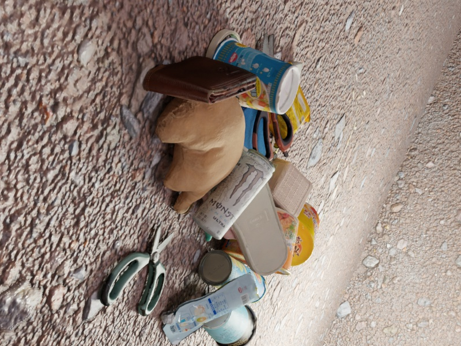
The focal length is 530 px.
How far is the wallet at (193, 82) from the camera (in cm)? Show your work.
Edges: (149, 70), (252, 89)
Physical size across the view ≈ 13.5 cm
Apparent size = sqrt((252 - 149)^2 + (89 - 70)^2) = 105 px
Depth = focal length * physical size / apparent size = 530 * 13.5 / 105 = 68.1 cm
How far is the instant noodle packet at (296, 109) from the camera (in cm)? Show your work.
Edges: (302, 64), (271, 137)
Physical size across the view ≈ 14.6 cm
Apparent size = sqrt((302 - 271)^2 + (137 - 64)^2) = 79 px
Depth = focal length * physical size / apparent size = 530 * 14.6 / 79 = 97.9 cm
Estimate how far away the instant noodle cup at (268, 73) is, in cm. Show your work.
Edges: (207, 52), (295, 98)
Physical size across the view ≈ 14.4 cm
Apparent size = sqrt((295 - 207)^2 + (98 - 52)^2) = 99 px
Depth = focal length * physical size / apparent size = 530 * 14.4 / 99 = 77.1 cm
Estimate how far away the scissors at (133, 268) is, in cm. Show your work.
Edges: (172, 233), (105, 305)
Physical size across the view ≈ 15.1 cm
Apparent size = sqrt((172 - 105)^2 + (305 - 233)^2) = 98 px
Depth = focal length * physical size / apparent size = 530 * 15.1 / 98 = 81.7 cm
